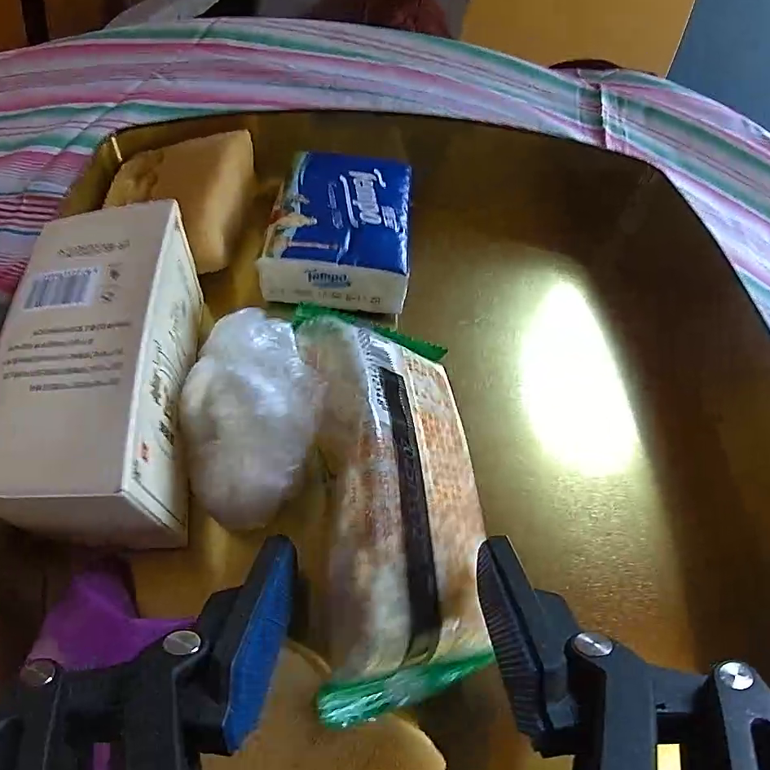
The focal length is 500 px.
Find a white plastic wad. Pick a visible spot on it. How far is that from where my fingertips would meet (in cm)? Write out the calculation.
Where the fingertips would meet: pixel (385, 545), depth ≈ 13.1 cm
White plastic wad: pixel (251, 415), depth ≈ 12.9 cm
Forward = object depth − fingertip depth = 12.9 − 13.1 = -0.2 cm
Right of the fingertips ≈ -3.5 cm
Down from the fingertips ≈ -3.4 cm
Total distance = √(forward² + right² + down²) = √((-0.2)² + (-3.5)² + (-3.4)²) = 4.9 cm
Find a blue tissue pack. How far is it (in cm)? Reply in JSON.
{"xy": [344, 227], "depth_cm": 17.3}
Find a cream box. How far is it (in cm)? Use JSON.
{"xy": [87, 367], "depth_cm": 11.1}
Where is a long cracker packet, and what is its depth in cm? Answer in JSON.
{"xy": [397, 497], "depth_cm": 11.9}
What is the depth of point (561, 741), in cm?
6.3
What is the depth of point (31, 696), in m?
0.06
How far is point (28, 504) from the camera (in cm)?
9.8
